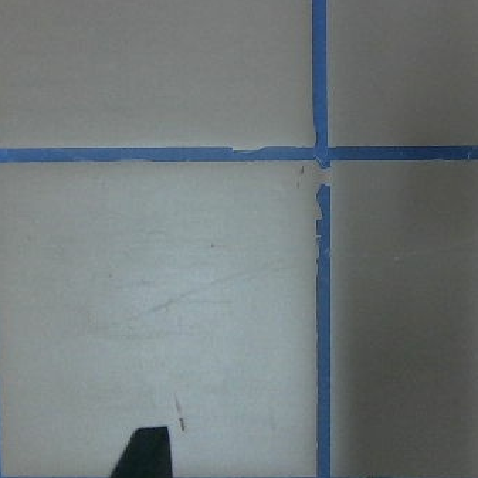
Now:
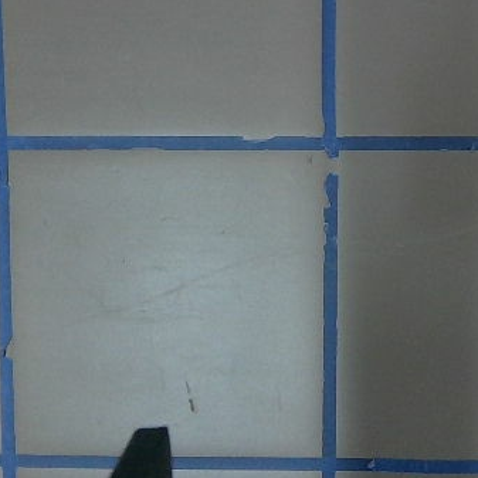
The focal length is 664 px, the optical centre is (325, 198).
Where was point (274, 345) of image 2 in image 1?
[266, 361]
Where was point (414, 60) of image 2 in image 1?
[408, 67]
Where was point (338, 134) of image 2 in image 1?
[330, 144]
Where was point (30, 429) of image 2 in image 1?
[15, 450]
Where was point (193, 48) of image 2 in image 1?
[180, 57]
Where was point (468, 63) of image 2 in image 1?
[463, 70]
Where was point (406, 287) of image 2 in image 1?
[401, 300]
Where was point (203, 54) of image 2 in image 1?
[190, 63]
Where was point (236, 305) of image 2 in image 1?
[226, 321]
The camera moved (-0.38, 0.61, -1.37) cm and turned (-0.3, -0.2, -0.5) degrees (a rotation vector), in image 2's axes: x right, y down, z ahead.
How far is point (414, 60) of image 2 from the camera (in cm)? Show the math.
Same point in image 1: (408, 67)
Lens distortion: small
Corrected for the turn = (408, 67) rotated by (0.3, 0.2, 0.5) degrees = (412, 64)
Shift in y = 64 - 60 = 4 px, too small to triangulate
Estimated depth ≈ 46.4 cm
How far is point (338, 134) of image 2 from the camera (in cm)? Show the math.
Same point in image 1: (330, 144)
Lens distortion: small
Corrected for the turn = (330, 144) rotated by (0.3, 0.2, 0.5) degrees = (333, 141)
Shift in y = 141 - 134 = 7 px, too small to triangulate
Estimated depth ≈ 47.3 cm
